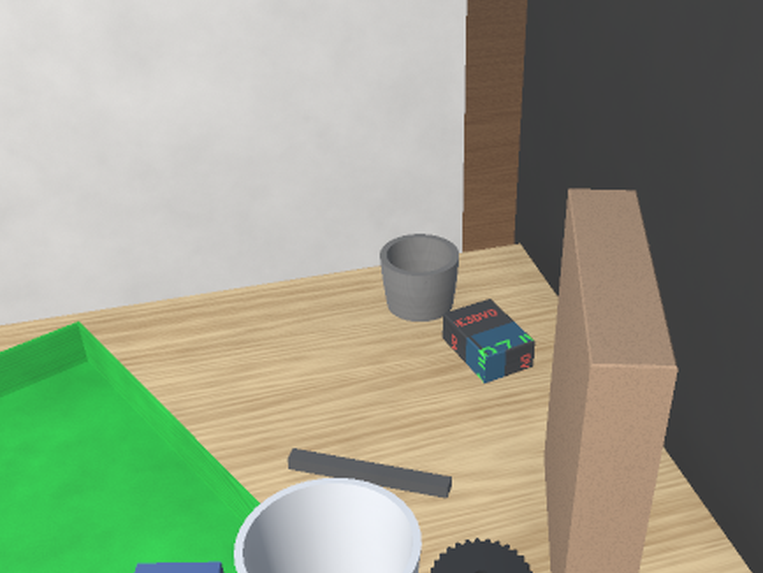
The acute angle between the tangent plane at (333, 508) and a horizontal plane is 85°.
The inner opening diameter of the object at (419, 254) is 4.2 centimetres.
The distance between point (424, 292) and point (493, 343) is 6.4 centimetres.
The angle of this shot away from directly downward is 57°.
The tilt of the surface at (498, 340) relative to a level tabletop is 0°.
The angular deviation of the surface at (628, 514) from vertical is 0°.
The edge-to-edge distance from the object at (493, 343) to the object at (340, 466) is 8.9 centimetres.
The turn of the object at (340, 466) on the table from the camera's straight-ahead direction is 71°.
